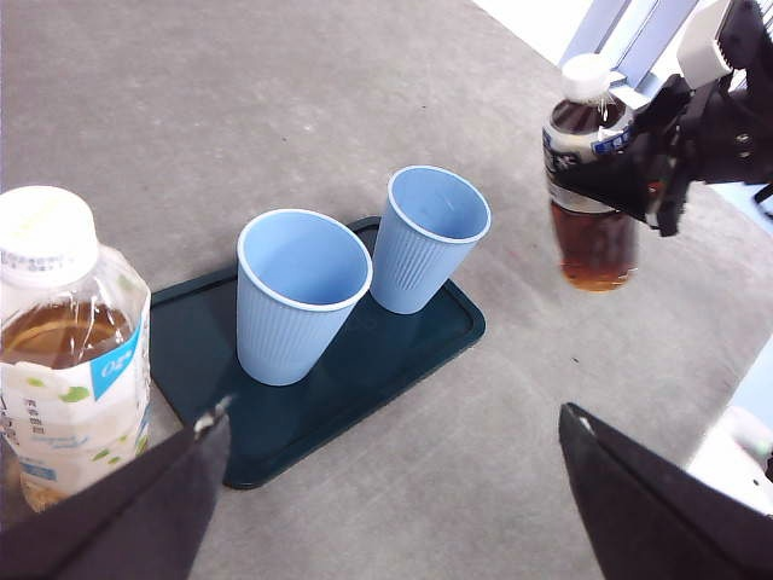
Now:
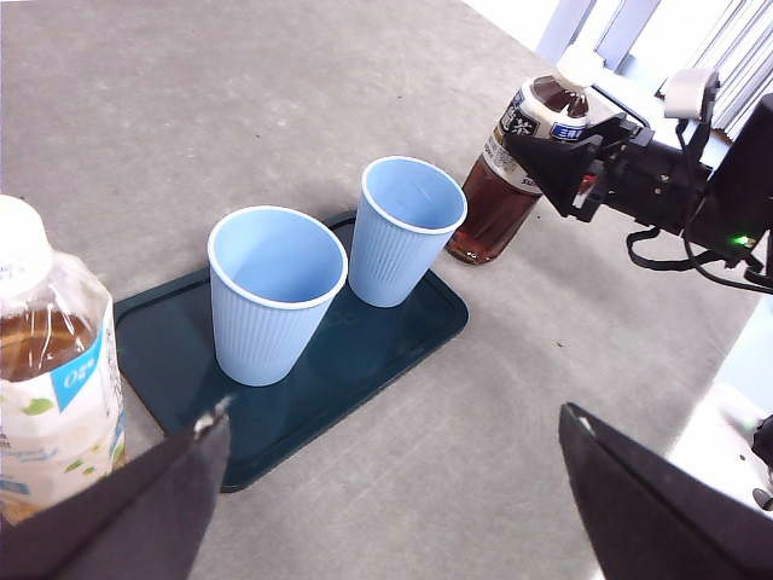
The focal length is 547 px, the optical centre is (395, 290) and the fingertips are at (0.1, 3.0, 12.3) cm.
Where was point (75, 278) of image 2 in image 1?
[117, 271]
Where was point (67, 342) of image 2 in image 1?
[107, 333]
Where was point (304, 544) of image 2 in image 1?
[317, 545]
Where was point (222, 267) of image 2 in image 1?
[251, 267]
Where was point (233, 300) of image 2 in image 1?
[260, 299]
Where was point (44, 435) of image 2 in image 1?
[77, 423]
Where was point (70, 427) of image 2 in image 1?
[102, 416]
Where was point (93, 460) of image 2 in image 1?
[120, 450]
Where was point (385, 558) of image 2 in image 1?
[396, 564]
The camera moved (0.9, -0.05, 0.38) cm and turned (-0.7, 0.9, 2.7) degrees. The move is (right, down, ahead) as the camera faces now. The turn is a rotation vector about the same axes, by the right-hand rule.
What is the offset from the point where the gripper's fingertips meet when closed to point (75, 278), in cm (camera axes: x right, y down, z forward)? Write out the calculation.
Same point in image 1: (117, 271)
Lens distortion: small
Without the rotation = (117, 271) rotated by (0.7, -0.9, -2.7) degrees = (105, 278)
Shift in x = 105 − 75 = 30 px
Pixels from centre = 105 − 395 = -290 px
Depth = (focal length × move right − pixels from centre × move ahead) ÷ shift = (547 × 0.9 − (-290) × 0.38) ÷ 30 = (492.3 − (-110.2)) ÷ 30 = 602.5 ÷ 30 = 20.1 cm
Right of the camera ≈ -11.6 cm
Down from the camera ≈ -0.5 cm
Offset = (right, down, depth) − fingertips = (-11.6, -0.5, 20.1) − (0.1, 3.0, 12.3) = (-11.7, -3.5, 7.8) cm
Between the fingers? no
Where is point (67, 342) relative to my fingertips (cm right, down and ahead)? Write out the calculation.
Same point in image 1: (107, 333)
Lens distortion: small
Without the rotation = (107, 333) rotated by (0.7, -0.9, -2.7) degrees = (98, 340)
Shift in x = 98 − 67 = 31 px
Pixels from centre = 98 − 395 = -297 px
Depth = (focal length × move right − pixels from centre × move ahead) ÷ shift = (547 × 0.9 − (-297) × 0.38) ÷ 31 = (492.3 − (-112.86)) ÷ 31 = 605.16 ÷ 31 = 19.5 cm
Right of the camera = (x − centre x) × depth ÷ focal length = (67 − 395) × 19.5 ÷ 547 = -11.7 cm
Down from the camera = (y − centre y) × depth ÷ focal length = (342 − 290) × 19.5 ÷ 547 = 1.9 cm
Offset = (right, down, depth) − fingertips = (-11.7, 1.9, 19.5) − (0.1, 3.0, 12.3) = (-11.8, -1.1, 7.2) cm
Between the fingers? no
